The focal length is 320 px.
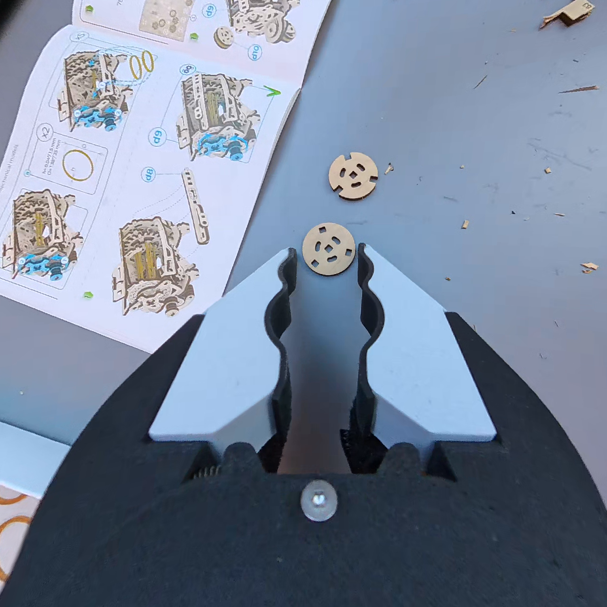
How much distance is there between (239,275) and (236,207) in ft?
0.115

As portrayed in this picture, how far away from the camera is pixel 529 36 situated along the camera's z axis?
5.67 inches

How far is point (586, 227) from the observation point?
136mm

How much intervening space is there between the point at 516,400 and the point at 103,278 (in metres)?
0.183

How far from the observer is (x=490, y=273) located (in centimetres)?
14.2

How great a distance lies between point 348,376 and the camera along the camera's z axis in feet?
0.493

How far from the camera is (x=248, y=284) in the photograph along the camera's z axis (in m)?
0.110

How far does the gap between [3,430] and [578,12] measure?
0.345 meters

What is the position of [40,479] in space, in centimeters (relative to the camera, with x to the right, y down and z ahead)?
(-10.1, 6.7, 14.0)

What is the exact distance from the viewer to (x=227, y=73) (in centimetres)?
16.4

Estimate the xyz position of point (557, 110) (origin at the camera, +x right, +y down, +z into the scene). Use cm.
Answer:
(12.7, -9.7, 14.0)

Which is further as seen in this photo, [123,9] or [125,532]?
[123,9]

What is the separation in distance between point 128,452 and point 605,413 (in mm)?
178

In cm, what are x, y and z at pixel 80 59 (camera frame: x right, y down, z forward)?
(-12.1, -13.5, 17.5)

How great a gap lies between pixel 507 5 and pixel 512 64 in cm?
3.4

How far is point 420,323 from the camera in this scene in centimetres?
8.9

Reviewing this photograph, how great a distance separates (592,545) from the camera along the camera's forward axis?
0.157ft

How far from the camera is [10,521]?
169mm

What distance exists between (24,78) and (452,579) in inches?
11.07
